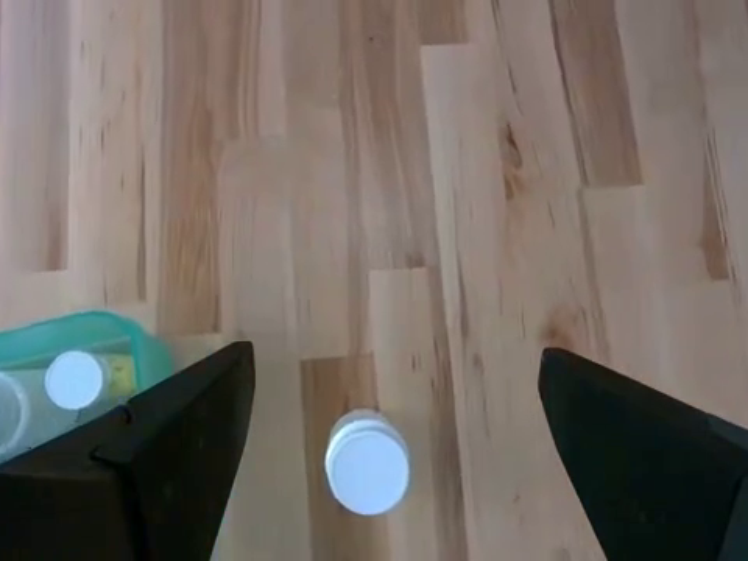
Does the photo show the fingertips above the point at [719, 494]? Yes.
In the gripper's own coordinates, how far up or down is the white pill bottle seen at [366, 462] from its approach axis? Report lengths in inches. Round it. It's 4in down in the gripper's frame.
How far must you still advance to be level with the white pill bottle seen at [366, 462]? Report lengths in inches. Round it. Estimated 3in.
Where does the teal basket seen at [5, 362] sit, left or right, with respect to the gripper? Should be left.
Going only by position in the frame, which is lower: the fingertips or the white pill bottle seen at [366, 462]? In the frame, the white pill bottle seen at [366, 462] appears lower than the fingertips.
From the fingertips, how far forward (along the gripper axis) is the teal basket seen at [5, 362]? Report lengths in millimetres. 113mm or so.
